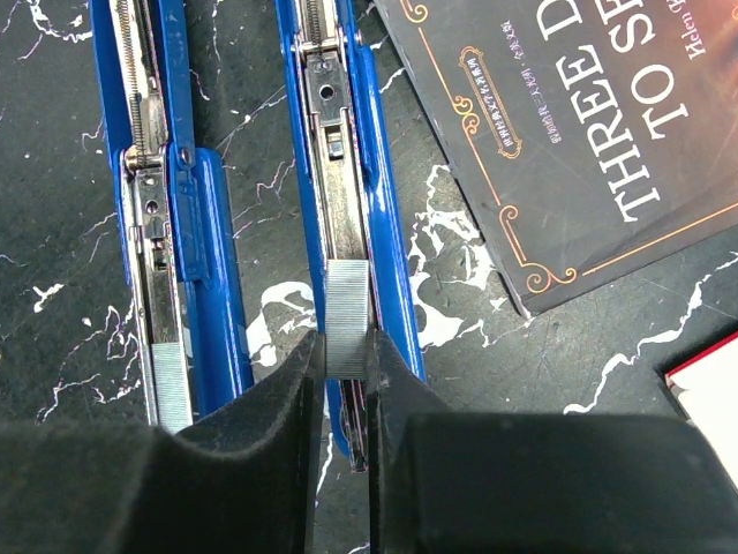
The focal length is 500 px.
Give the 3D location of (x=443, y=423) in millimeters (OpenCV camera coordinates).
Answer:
(5, 10, 34)

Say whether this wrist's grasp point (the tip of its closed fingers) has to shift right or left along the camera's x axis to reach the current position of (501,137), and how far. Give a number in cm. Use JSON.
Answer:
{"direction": "right", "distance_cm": 5.1}

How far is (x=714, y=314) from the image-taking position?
17.5cm

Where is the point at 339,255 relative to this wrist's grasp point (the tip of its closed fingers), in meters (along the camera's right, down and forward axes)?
(-0.002, -0.026, 0.006)

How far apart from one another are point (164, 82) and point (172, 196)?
0.039 m

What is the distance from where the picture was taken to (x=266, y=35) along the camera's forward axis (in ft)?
0.594

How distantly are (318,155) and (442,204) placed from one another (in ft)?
0.166

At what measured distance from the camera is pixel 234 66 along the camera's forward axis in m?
0.183

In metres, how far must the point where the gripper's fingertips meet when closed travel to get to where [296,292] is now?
0.045

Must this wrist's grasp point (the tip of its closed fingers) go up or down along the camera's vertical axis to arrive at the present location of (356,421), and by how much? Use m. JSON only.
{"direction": "down", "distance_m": 0.025}

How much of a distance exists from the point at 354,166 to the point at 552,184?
2.67 inches

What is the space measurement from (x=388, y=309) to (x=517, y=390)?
61 mm

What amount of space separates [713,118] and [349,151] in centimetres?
12.0

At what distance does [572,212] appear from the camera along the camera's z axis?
0.168 m

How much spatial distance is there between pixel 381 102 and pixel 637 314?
11.9cm

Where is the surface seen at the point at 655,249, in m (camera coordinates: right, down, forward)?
(0.096, -0.009, 0.167)

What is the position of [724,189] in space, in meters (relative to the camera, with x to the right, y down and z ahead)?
(0.118, -0.029, 0.163)

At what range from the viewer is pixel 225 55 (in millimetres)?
183

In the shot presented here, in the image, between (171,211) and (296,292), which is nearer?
(171,211)

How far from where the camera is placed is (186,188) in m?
0.167

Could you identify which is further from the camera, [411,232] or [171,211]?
[411,232]

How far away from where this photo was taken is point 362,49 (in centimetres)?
16.2

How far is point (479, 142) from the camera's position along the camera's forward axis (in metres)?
0.168

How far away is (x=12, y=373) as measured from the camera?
0.200 m

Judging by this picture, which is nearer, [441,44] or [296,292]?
[441,44]
